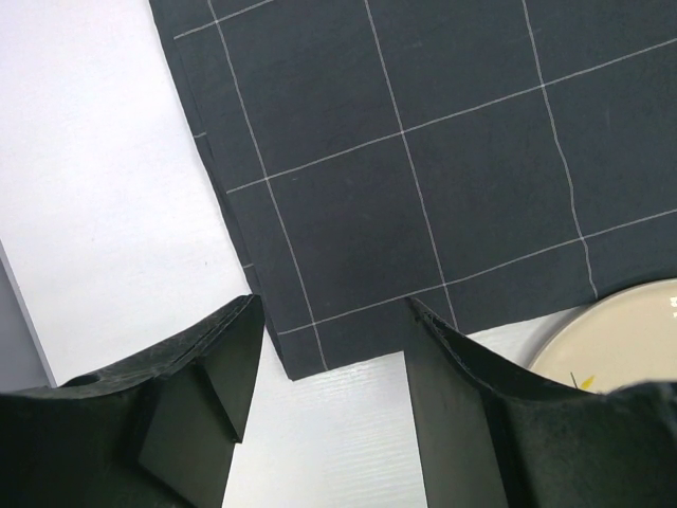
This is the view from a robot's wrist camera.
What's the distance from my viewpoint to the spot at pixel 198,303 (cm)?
That's 28.2 cm.
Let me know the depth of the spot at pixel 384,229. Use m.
Estimated at 0.259 m.
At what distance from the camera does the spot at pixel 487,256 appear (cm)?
25.7 cm, roughly.
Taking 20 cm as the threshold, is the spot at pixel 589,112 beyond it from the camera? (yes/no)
Yes
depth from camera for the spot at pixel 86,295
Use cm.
29.0 cm, roughly.
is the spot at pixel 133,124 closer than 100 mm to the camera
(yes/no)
No
